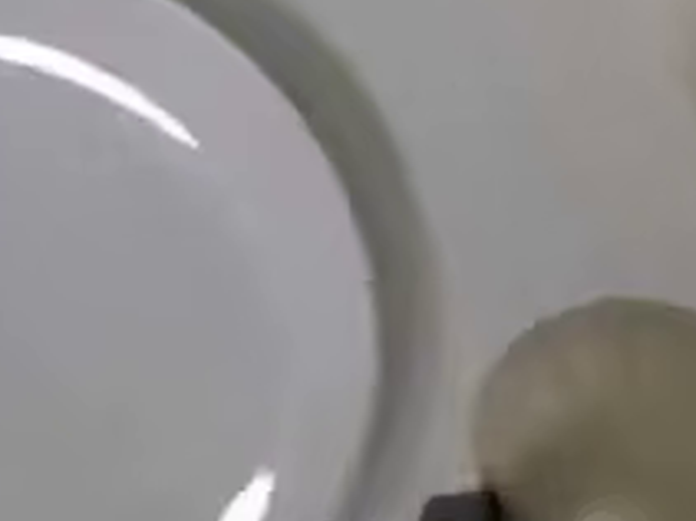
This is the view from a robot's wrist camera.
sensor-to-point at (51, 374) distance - 49.3 centimeters.
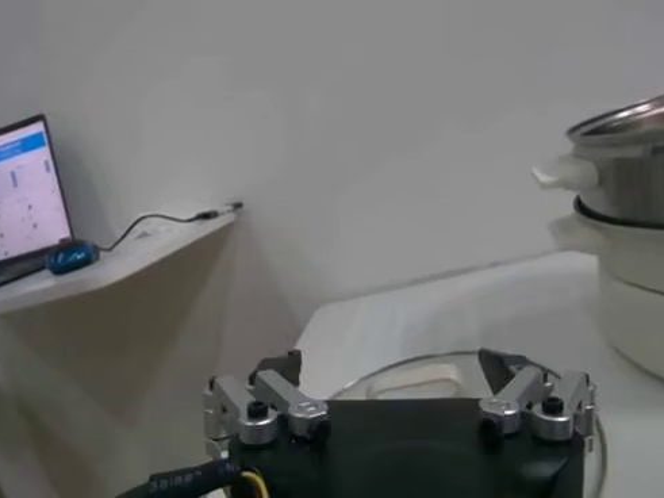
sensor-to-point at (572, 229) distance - 40.1 centimeters.
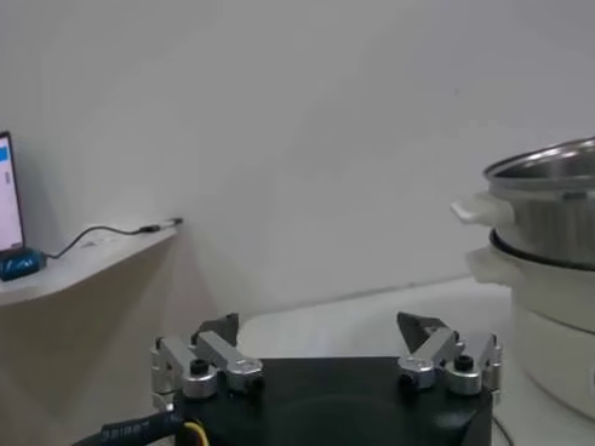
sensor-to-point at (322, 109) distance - 71.0 centimeters.
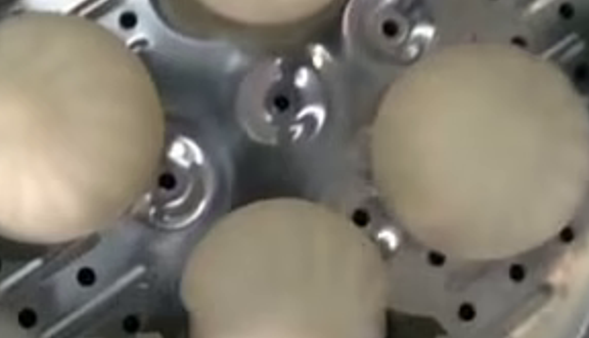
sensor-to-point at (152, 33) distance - 24.5 centimeters.
